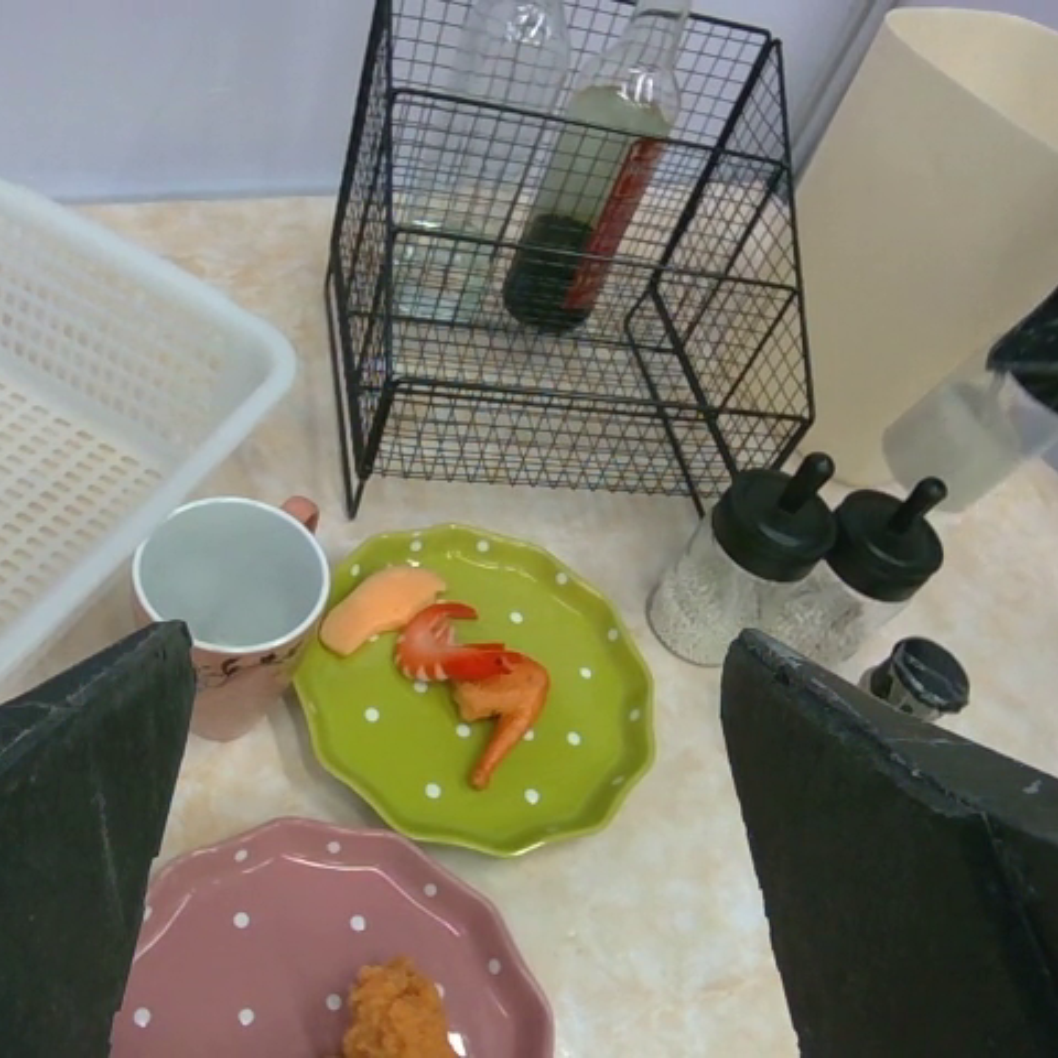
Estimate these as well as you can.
- how wide is the black cap at column 772, row 523, more than 40 millimetres? Answer yes or no.
- Yes
- What distance is there between the black cap at column 772, row 523 and the pink plate at column 292, row 904?
- 299 millimetres
- Tell me: the mug or the bottle at column 622, row 109, which is nearer the camera?
- The mug
- What's the distance from my viewpoint to the black cap at column 772, row 523?
- 493 millimetres
